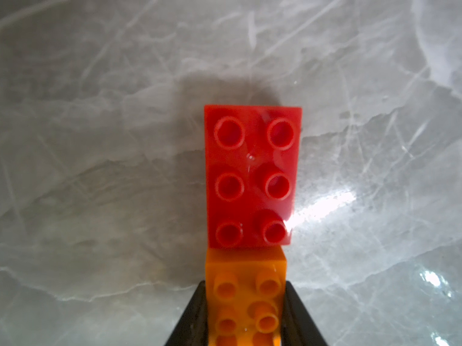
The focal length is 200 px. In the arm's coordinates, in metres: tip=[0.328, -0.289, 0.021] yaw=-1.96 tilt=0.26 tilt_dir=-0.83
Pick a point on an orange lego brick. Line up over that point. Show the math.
Orange lego brick: pixel (244, 273)
Where the gripper would land: (243, 294)
Error right in the picture ≈ -0.001 m
Error up in the picture ≈ 0.020 m
Picture right, in the arm's axes = (cos(yaw), sin(yaw)) = (cos(-1.96), sin(-1.96)) = (-0.379, -0.925)
Picture up, in the arm's axes = (-sin(yaw), cos(yaw)) = (0.925, -0.379)
Move = error right × picture right + error up × picture up = -0.001 × (-0.379, -0.925) + 0.020 × (0.925, -0.379) = (0.019, -0.007) m
Goal = tip + move = (0.328, -0.289) + (0.019, -0.007) = (0.347, -0.296) m
Distance to move = √(0.019² + (-0.007)²) = 0.02025 m
Lined up to begin with (within 0.02 m)? 0.02025 ≥ 0.02, so no
